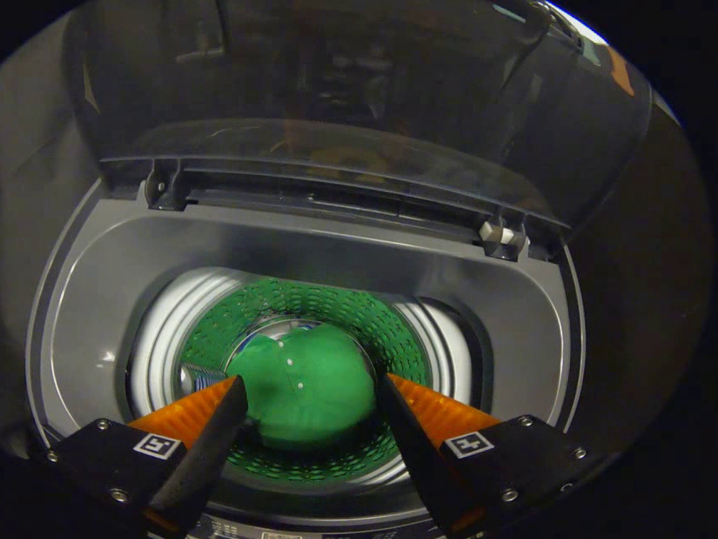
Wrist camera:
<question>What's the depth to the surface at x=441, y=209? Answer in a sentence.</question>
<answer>It's about 19.3 cm away.</answer>
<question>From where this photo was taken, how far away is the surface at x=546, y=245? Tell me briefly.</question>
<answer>Depth: 20.4 cm.</answer>
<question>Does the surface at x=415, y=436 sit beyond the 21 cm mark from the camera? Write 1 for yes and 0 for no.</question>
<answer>0</answer>
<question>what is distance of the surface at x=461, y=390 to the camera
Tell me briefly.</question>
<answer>Looks like 18.6 cm.</answer>
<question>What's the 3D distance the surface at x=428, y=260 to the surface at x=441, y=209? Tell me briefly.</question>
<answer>Looks like 4.8 cm.</answer>
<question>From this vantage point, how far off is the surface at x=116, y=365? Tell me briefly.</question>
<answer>Roughly 11.4 cm.</answer>
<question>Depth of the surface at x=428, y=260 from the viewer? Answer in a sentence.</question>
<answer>It's 17.9 cm away.</answer>
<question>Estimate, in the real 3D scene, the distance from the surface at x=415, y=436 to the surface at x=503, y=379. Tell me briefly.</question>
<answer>approx 11.8 cm</answer>
